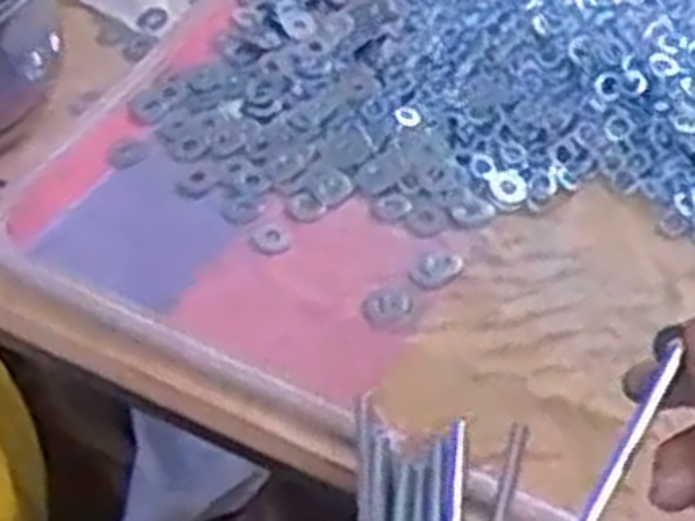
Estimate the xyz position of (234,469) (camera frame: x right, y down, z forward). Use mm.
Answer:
(-61, 112, 676)

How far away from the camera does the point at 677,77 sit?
624mm

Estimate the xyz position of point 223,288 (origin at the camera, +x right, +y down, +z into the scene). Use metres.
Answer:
(-0.057, 0.013, 0.570)

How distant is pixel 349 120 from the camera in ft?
2.108

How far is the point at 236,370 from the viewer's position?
1.746ft

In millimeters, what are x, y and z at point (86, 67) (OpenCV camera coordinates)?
(-146, -109, 695)

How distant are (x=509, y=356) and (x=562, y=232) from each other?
0.078 metres

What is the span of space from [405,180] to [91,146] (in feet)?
0.537

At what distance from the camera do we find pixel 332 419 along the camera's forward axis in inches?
20.49

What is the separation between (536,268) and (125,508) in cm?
28.0

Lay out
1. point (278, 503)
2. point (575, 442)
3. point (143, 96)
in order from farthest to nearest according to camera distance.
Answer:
point (278, 503), point (143, 96), point (575, 442)

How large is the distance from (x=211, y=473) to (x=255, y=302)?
15.9 cm

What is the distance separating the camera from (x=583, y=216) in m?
0.603

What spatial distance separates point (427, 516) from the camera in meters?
0.447

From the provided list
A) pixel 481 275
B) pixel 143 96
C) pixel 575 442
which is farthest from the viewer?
pixel 143 96

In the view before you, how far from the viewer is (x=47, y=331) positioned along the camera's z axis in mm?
569

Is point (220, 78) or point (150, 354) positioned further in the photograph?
point (220, 78)

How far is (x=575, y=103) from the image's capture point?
24.79 inches

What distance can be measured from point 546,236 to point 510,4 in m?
0.155

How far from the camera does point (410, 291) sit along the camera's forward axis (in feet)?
1.867

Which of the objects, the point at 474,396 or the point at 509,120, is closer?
the point at 474,396

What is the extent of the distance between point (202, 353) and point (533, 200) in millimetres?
183

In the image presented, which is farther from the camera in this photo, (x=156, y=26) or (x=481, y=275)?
(x=156, y=26)
